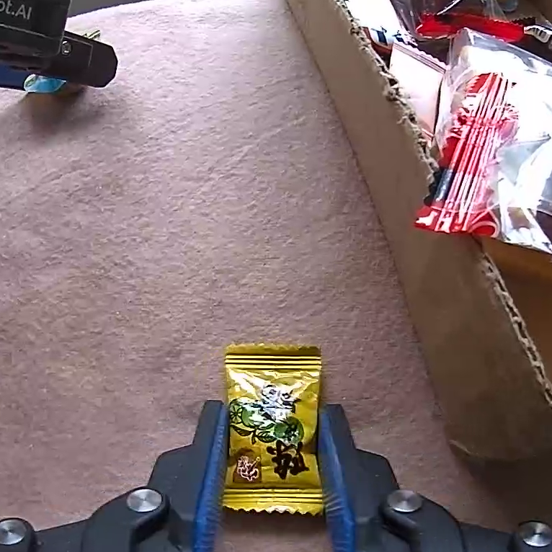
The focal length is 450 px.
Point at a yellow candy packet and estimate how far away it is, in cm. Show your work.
Location: (274, 383)
Edge pixels: (273, 511), (275, 345)
Span in the image = sqrt((275 - 273)^2 + (511 - 345)^2) = 166 px
Real span ≈ 4.7 cm
Distance = focal length * real span / span in the image = 450 * 4.7 / 166 = 12.7 cm
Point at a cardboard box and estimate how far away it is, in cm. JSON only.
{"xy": [535, 364], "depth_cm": 6.4}
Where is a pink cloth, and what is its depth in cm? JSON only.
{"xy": [21, 328], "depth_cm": 13.4}
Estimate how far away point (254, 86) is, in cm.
16.8
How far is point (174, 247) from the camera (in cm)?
14.3
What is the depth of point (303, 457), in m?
0.114
